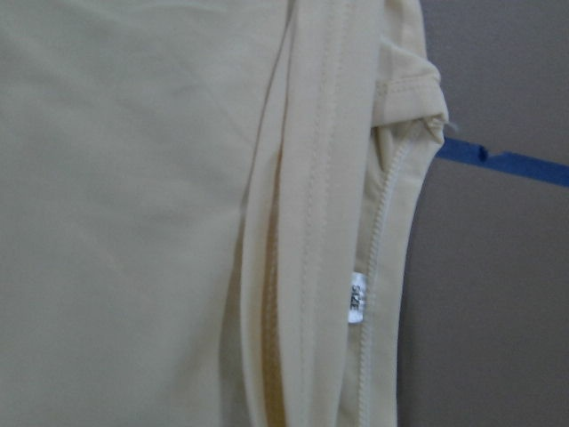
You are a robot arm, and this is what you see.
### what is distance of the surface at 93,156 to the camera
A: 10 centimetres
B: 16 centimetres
B: 16 centimetres

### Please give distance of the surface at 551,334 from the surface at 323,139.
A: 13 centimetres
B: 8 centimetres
A: 13 centimetres

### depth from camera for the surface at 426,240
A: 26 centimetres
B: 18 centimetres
B: 18 centimetres

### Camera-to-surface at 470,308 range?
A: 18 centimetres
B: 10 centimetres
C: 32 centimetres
A: 18 centimetres

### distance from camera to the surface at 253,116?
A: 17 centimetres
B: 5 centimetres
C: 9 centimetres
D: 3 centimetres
A: 17 centimetres

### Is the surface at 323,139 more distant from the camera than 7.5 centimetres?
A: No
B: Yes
B: Yes

